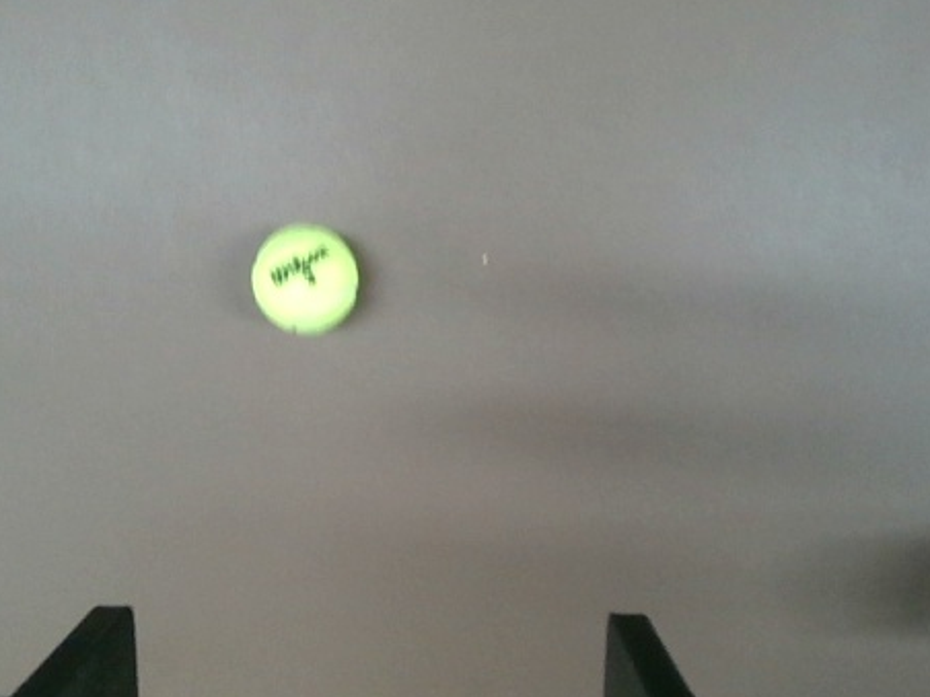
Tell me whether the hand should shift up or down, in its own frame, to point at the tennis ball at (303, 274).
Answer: up
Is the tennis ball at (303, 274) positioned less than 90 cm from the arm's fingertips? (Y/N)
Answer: Y
